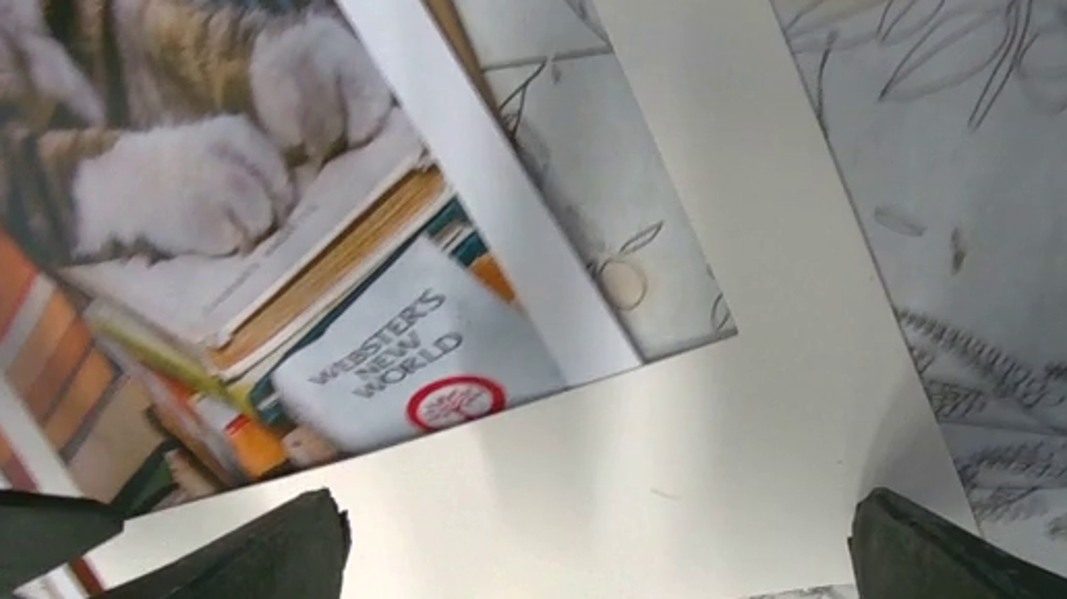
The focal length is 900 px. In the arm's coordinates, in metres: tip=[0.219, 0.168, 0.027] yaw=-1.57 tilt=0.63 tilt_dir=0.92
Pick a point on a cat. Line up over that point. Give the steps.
Cat: at (143, 108)
Going straight down, the gripper lands at: (663, 439)
Error right in the picture ~ -0.131 m
Error up in the picture ~ 0.049 m
Picture right, in the arm's axes = (cos(yaw), sin(yaw)) = (cos(-1.57), sin(-1.57)) = (0.001, -1.000)
Picture up, in the arm's axes = (-sin(yaw), cos(yaw)) = (1.000, 0.001)
Move = error right * picture right + error up * picture up = -0.131 * (0.001, -1.000) + 0.049 * (1.000, 0.001) = (0.049, 0.131) m
New position = tip + move = (0.219, 0.168) + (0.049, 0.131) = (0.268, 0.299) m
Length of the move = sqrt(0.049**2 + 0.131**2) = 0.140 m
Lined up before the move (within 0.02 m)? 0.140 >= 0.02, so no
